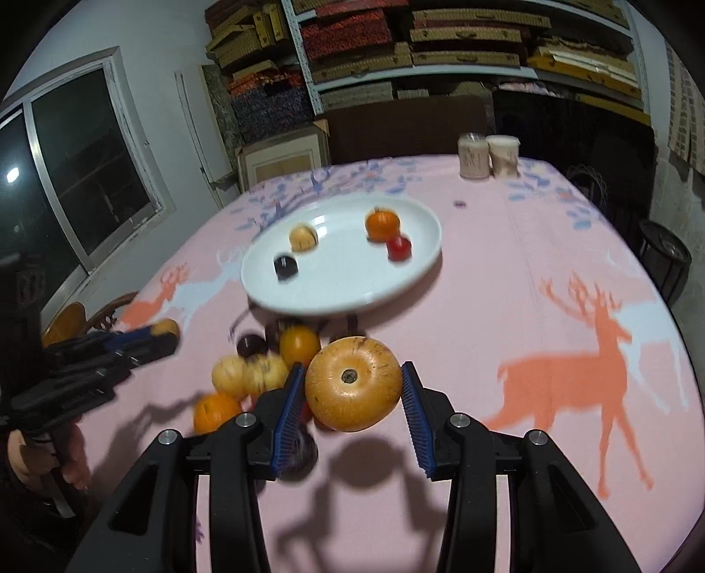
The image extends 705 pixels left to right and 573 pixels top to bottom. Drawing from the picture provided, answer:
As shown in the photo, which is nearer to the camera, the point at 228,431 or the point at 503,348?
the point at 228,431

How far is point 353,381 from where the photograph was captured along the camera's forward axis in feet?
0.35

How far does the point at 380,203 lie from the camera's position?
0.40 m

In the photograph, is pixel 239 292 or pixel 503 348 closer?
pixel 503 348

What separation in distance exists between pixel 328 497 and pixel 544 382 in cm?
18.8

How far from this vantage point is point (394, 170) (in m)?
0.58

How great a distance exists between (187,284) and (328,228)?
0.849 ft

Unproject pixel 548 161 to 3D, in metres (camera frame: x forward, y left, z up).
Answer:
(0.911, -0.915, 0.656)

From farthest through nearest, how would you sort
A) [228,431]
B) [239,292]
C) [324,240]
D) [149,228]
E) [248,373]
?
1. [149,228]
2. [324,240]
3. [239,292]
4. [248,373]
5. [228,431]

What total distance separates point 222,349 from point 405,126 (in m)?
1.33

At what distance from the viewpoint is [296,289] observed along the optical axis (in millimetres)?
317

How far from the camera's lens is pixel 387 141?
3.995ft

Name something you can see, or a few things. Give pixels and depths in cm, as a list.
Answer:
- larger yellow-orange fruit (354, 382): 10.6 cm

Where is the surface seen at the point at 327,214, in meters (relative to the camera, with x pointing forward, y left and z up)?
(0.423, 0.043, 0.139)

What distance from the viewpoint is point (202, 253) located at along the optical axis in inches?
18.60

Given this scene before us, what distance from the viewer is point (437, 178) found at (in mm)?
515

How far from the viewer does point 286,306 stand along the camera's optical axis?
0.25 meters

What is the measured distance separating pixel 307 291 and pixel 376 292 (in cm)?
10.1
